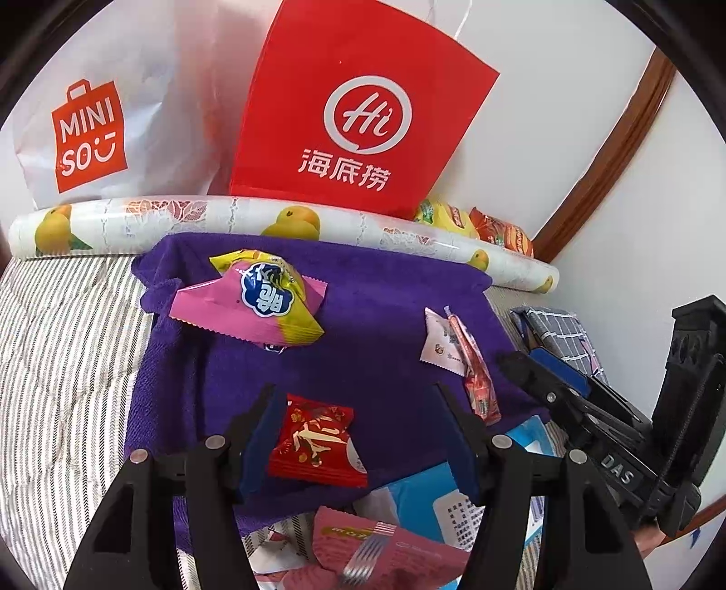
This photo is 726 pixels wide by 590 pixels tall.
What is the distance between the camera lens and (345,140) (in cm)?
23.0

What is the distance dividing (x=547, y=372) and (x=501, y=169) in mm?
451

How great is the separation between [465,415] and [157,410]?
0.476 ft

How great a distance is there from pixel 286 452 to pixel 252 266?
106 millimetres

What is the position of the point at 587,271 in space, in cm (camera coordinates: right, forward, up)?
(55.9, 50.2, 10.9)

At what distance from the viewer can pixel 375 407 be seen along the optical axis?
0.205m

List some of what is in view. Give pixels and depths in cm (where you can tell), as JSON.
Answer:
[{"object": "red snack packet", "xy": [315, 443], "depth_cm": 13.7}, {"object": "purple towel", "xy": [386, 317], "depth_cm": 26.9}, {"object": "red paper bag", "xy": [358, 118], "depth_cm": 21.3}, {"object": "pink-and-yellow chip bag", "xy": [254, 301], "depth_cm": 15.6}, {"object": "white Miniso bag", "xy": [91, 132]}, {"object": "small pale pink packet", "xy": [438, 342], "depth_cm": 25.7}]

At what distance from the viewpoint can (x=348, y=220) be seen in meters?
0.256

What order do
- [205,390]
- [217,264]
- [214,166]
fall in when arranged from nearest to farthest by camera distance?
[205,390], [217,264], [214,166]

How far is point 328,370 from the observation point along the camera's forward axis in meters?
0.210

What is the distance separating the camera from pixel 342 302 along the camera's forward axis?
0.260 meters

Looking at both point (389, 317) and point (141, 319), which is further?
point (389, 317)

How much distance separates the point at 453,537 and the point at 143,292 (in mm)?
279

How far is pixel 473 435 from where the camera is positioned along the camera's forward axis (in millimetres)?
77

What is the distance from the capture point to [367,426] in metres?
0.192

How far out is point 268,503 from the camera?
10.9 centimetres

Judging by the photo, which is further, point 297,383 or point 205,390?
point 297,383

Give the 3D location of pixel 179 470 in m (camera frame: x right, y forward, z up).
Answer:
(-0.054, 0.061, -0.046)
